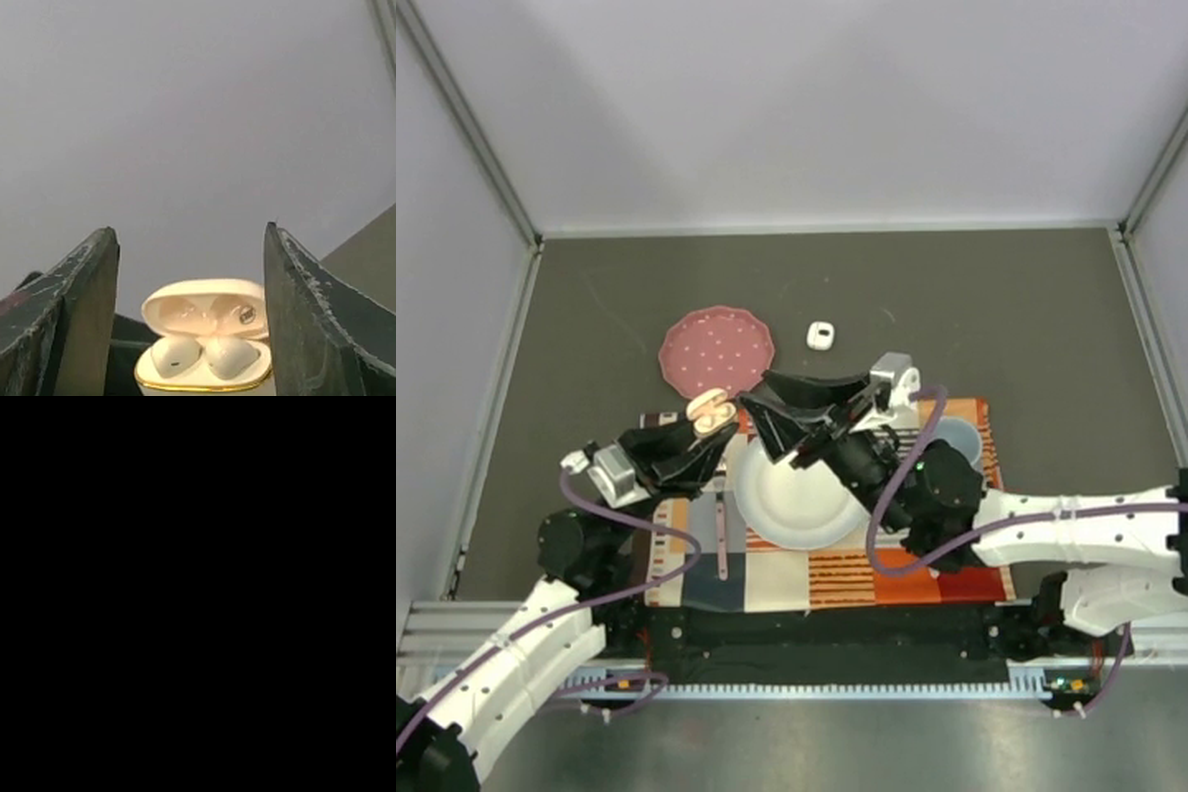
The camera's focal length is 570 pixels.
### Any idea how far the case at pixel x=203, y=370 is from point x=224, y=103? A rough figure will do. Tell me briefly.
Somewhere around 22 in.

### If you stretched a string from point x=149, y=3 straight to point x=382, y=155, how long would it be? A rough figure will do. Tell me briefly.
Best guess: 17 in.

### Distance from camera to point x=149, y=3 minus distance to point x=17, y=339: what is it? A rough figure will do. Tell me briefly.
Just about 23 in.

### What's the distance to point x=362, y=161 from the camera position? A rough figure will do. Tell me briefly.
34 in, roughly.

